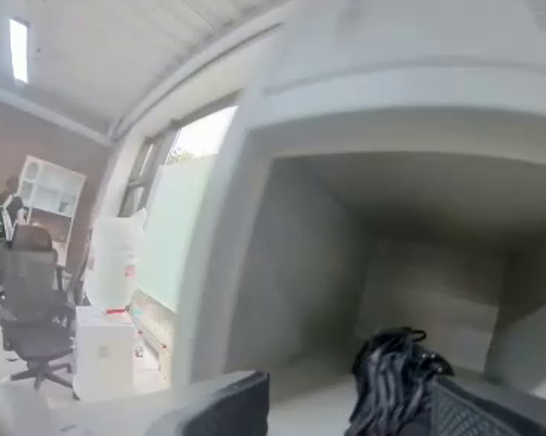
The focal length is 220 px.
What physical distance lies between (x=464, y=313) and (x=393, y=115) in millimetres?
424

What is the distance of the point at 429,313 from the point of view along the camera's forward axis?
1.108 ft

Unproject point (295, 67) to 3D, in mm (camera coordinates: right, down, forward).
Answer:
(10, -108, 154)

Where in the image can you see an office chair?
(34,305)

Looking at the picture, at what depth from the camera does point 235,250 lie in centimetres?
15.4

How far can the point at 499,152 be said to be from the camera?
72 millimetres

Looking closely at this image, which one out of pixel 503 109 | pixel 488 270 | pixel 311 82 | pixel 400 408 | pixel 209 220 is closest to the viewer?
pixel 503 109

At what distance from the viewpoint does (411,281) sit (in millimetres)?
378

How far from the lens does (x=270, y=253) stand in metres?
0.18

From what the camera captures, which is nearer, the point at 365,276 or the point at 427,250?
the point at 427,250

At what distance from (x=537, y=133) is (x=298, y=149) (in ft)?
0.43

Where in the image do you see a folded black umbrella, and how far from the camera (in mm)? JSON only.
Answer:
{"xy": [390, 395], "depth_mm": 97}

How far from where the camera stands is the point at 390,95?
0.10 metres

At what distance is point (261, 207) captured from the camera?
0.547 ft

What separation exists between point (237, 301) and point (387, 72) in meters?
0.17

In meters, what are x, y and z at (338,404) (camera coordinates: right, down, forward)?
(0.054, 0.183, 0.169)

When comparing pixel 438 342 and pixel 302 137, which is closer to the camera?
pixel 302 137

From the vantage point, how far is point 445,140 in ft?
0.29

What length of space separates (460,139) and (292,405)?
0.24 meters
